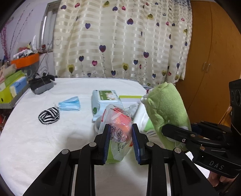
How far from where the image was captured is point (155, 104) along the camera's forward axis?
11.1 cm

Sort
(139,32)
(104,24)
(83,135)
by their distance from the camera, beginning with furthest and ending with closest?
(139,32) > (104,24) > (83,135)

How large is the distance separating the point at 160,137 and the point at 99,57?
0.754 metres

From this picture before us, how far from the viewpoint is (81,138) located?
0.230 meters

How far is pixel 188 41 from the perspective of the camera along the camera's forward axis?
2.100 ft

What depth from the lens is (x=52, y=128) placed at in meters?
0.228

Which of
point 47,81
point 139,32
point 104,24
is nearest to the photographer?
point 47,81

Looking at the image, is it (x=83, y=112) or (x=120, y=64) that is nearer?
(x=83, y=112)

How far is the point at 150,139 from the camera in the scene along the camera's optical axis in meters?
0.219

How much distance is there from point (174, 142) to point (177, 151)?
0.191 ft

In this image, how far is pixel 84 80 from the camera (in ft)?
1.756

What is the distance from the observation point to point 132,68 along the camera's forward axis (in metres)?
0.813

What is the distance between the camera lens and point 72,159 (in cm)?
6.0

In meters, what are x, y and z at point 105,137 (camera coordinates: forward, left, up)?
(0.089, 0.015, -0.036)

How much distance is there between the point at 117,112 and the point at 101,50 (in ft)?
2.373

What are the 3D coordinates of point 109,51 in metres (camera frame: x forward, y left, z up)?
(0.660, 0.087, 0.401)

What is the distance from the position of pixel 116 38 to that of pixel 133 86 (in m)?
0.408

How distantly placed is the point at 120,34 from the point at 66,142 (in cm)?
77.9

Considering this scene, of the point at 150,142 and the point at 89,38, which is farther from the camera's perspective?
the point at 89,38

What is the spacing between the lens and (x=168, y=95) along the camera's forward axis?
99 mm

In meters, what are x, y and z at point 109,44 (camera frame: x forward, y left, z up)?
(0.620, 0.081, 0.451)

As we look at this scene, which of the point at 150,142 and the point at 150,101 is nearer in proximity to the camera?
the point at 150,142

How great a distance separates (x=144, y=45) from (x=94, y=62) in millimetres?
498
